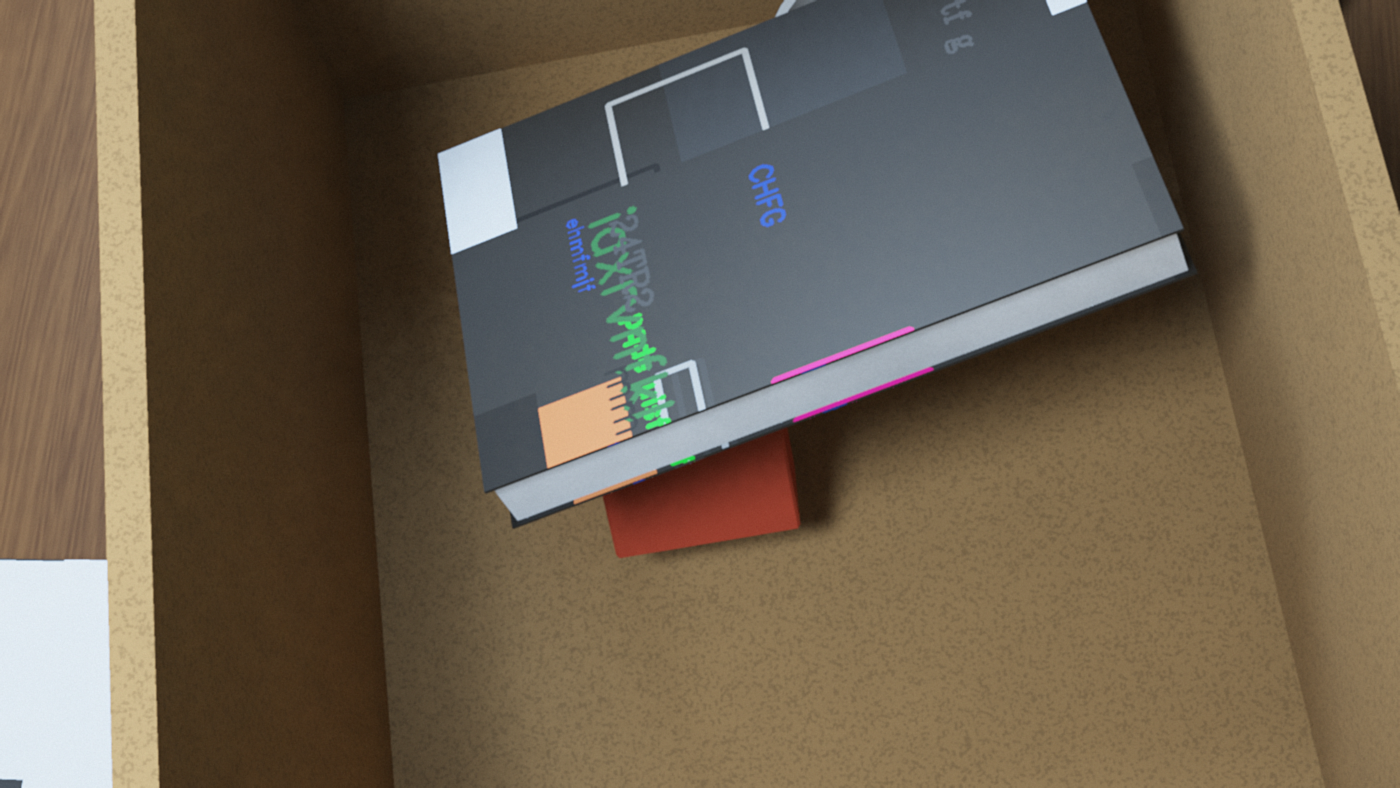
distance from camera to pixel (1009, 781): 69.8 centimetres
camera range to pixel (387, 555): 75.4 centimetres
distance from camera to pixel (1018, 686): 70.9 centimetres
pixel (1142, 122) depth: 78.0 centimetres
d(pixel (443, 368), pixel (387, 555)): 6.8 centimetres
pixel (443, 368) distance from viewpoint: 77.8 centimetres
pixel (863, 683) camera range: 71.6 centimetres
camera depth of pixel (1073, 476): 73.3 centimetres
